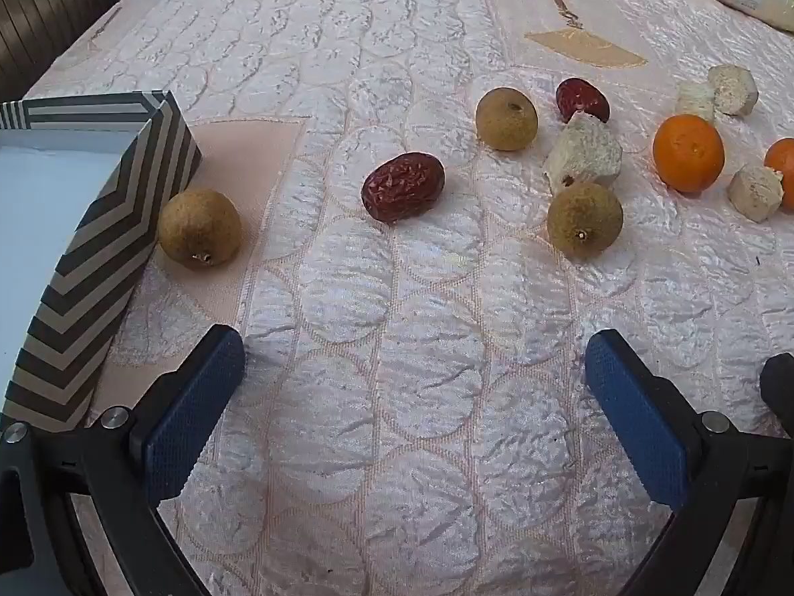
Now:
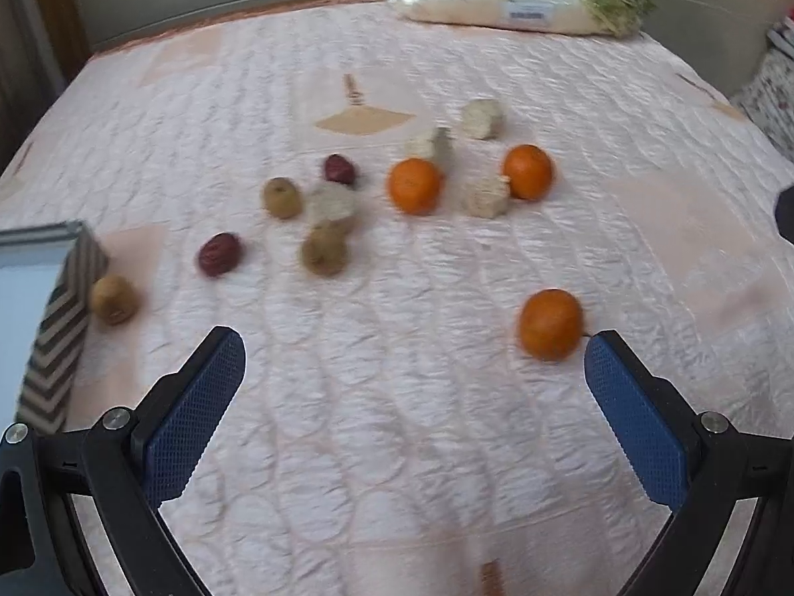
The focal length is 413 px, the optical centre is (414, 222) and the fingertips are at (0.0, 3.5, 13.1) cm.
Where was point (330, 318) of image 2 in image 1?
[584, 330]
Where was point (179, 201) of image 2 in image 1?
[326, 92]
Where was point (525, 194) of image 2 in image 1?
[790, 201]
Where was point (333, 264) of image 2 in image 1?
[599, 243]
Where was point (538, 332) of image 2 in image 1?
out of view
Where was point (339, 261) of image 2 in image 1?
[607, 239]
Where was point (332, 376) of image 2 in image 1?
[581, 429]
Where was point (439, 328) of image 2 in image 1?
[716, 369]
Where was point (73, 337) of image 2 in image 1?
[121, 281]
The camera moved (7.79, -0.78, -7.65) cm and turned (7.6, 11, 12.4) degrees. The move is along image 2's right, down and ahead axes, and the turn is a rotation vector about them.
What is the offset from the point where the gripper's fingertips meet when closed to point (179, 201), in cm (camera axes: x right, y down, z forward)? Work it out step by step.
Match in image 1: (326, 92)
Lens distortion: too large to triangulate
Depth ≈ 25.0 cm
Right of the camera ≈ -16.1 cm
Down from the camera ≈ -1.5 cm
From the fingertips = (right, down, depth) − fingertips = (-16.1, -1.5, 25.0) − (0.0, 3.5, 13.1) = (-16.1, -5.0, 11.9) cm
Between the fingers? no
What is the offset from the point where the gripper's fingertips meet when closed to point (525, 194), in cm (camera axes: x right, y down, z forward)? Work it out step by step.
Match in image 1: (790, 201)
Lens distortion: too large to triangulate
Depth ≈ 24.3 cm
Right of the camera ≈ 6.7 cm
Down from the camera ≈ -1.7 cm
From the fingertips = (right, down, depth) − fingertips = (6.7, -1.7, 24.3) − (0.0, 3.5, 13.1) = (6.7, -5.2, 11.2) cm
Between the fingers? no
